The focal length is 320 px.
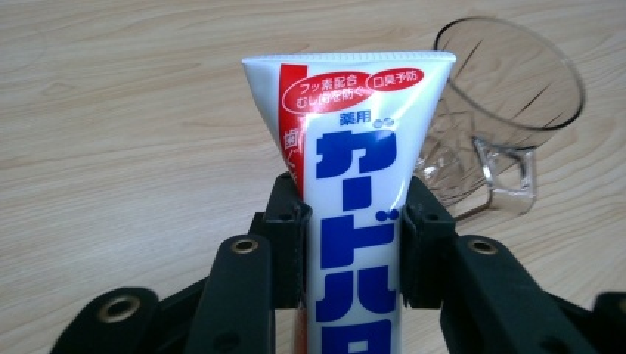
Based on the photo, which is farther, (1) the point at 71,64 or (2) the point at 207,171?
(1) the point at 71,64

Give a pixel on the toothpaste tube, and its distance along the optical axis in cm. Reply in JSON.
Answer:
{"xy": [355, 177], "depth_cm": 8.1}

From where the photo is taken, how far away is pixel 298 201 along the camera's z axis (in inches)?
3.30

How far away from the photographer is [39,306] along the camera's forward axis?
168 mm

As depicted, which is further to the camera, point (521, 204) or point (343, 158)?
point (521, 204)

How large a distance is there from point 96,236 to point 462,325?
7.91 inches

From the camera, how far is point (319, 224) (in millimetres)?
83

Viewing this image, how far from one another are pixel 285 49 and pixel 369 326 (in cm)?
25.6

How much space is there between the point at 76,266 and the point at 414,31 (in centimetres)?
34.3

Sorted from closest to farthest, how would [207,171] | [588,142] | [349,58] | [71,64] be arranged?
1. [349,58]
2. [207,171]
3. [71,64]
4. [588,142]

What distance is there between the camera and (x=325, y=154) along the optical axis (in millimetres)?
80

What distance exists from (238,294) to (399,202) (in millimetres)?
46

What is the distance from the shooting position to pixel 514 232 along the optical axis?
0.23m

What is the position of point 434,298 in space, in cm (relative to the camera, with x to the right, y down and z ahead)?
(3.1, 3.1, 8.0)

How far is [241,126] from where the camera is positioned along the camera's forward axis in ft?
0.79

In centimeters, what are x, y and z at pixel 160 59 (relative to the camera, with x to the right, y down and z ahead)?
(-12.4, -9.5, 25.9)

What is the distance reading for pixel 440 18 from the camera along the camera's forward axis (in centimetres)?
34.3

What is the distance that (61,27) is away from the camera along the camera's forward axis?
0.26m
